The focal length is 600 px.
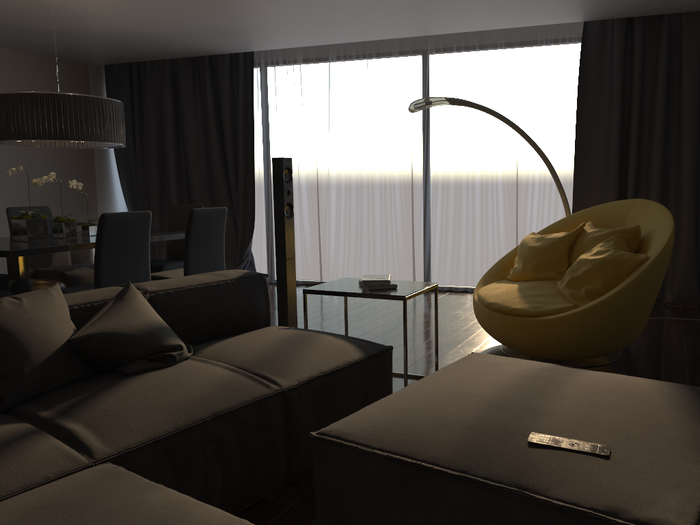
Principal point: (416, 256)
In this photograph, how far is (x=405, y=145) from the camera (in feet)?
20.7

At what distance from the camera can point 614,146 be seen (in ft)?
17.4

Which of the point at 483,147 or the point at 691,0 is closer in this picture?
the point at 691,0

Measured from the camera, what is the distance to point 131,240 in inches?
144

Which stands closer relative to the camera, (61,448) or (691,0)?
(61,448)

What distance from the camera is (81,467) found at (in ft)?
5.09

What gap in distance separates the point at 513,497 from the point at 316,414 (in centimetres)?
103

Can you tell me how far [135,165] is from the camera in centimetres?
709

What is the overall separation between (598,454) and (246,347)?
151cm

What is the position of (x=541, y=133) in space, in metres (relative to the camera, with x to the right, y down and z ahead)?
(1.23, -1.20, 5.89)

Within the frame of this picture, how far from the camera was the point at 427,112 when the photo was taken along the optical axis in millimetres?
6119

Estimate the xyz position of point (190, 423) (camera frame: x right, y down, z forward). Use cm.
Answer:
(-69, 51, 183)

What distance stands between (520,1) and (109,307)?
370 centimetres

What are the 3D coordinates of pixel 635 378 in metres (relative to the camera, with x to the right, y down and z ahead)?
(0.79, 0.44, 2.17)

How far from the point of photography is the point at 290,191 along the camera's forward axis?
3474 mm

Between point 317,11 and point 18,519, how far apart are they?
437cm

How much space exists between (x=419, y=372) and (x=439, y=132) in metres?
3.25

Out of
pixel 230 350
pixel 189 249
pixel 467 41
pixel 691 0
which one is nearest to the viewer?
pixel 230 350

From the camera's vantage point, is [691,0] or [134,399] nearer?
[134,399]

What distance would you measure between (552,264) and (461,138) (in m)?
2.44

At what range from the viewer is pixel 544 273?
4.05 metres

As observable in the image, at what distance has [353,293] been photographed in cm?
308

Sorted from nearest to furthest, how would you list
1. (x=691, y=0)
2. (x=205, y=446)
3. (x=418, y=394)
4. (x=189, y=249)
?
(x=205, y=446), (x=418, y=394), (x=189, y=249), (x=691, y=0)
